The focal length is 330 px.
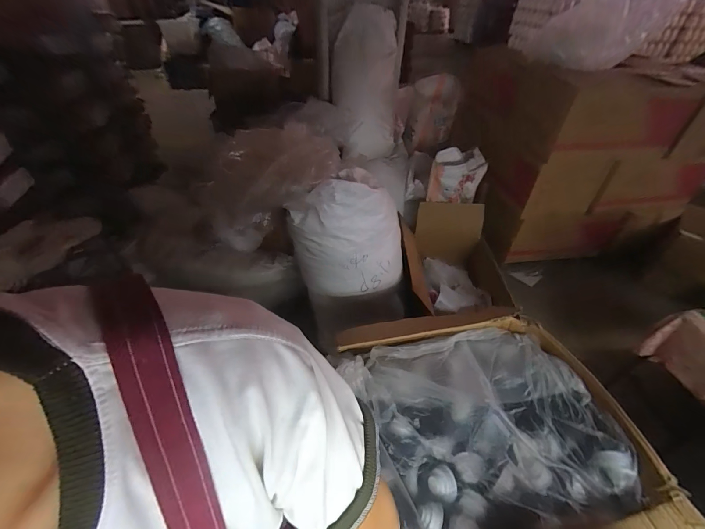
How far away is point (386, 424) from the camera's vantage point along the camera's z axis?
802 millimetres

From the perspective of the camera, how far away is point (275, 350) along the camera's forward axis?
19.2cm

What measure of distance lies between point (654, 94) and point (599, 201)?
1.578ft

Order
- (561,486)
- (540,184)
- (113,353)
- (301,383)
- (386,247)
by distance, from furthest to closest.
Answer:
1. (540,184)
2. (386,247)
3. (561,486)
4. (301,383)
5. (113,353)

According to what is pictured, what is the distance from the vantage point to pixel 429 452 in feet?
2.43

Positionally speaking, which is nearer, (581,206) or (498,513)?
(498,513)

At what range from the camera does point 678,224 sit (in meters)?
1.73

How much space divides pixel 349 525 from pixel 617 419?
771 millimetres

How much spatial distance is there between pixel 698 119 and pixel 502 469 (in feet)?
5.57

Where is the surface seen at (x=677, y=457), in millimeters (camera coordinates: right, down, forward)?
(1183, 704, 1198)

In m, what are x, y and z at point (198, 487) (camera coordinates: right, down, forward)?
(-0.082, 0.118, 0.174)

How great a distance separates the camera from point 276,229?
1.40 metres

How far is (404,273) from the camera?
1409mm

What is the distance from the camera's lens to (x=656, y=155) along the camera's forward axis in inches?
58.39

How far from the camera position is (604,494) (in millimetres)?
649

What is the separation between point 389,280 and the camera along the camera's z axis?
4.435 feet

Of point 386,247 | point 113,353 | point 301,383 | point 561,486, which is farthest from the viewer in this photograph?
point 386,247

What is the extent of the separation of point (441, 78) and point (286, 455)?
211.3 cm

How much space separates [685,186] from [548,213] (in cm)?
58.7

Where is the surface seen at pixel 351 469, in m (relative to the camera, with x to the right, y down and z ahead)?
(-0.001, 0.160, 0.257)

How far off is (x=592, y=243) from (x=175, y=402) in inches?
86.38

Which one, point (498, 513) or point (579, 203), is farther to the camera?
point (579, 203)

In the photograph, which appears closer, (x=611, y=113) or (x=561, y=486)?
(x=561, y=486)
